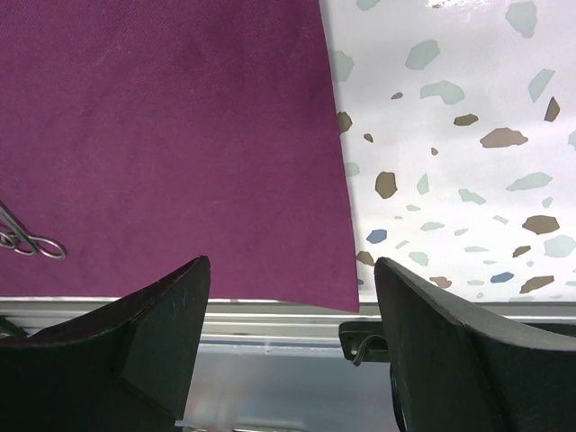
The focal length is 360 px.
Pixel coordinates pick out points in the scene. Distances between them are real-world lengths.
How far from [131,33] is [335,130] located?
0.10 metres

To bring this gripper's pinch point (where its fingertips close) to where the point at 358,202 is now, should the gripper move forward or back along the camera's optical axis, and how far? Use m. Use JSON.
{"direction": "forward", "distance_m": 0.064}

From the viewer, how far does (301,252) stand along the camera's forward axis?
0.25m

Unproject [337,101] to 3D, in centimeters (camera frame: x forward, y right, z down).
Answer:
(16.6, 2.0, -5.6)

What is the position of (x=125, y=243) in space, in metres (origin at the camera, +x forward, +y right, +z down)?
(0.272, -0.131, 0.017)

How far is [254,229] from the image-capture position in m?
0.24

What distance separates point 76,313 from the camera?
0.39 m

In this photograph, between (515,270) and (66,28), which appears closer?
(66,28)

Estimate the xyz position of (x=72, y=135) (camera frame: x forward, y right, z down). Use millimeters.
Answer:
(198, -126, -49)

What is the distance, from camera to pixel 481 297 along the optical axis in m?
0.27

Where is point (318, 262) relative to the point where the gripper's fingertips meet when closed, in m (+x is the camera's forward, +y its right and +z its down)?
(0.108, 0.018, 0.012)

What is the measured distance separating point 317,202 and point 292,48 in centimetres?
9.1

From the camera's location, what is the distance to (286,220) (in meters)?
0.23

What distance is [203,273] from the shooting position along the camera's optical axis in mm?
138

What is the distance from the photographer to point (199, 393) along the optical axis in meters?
0.56

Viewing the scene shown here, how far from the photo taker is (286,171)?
7.85 inches

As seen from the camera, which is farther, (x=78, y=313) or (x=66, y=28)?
(x=78, y=313)

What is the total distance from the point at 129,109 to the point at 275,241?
0.398 feet

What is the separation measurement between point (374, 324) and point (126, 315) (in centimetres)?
27.1

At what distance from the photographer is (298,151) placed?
0.19 metres

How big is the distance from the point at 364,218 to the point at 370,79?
0.09 meters

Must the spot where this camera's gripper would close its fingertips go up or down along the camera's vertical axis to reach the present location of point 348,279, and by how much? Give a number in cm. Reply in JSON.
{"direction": "down", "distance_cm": 2.5}

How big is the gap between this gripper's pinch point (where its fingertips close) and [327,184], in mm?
69

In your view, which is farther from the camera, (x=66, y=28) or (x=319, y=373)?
(x=319, y=373)

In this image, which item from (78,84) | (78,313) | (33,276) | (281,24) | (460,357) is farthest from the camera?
(78,313)

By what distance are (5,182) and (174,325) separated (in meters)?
0.21

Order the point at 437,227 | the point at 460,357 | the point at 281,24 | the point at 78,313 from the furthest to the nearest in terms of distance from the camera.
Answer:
the point at 78,313 > the point at 437,227 > the point at 281,24 > the point at 460,357
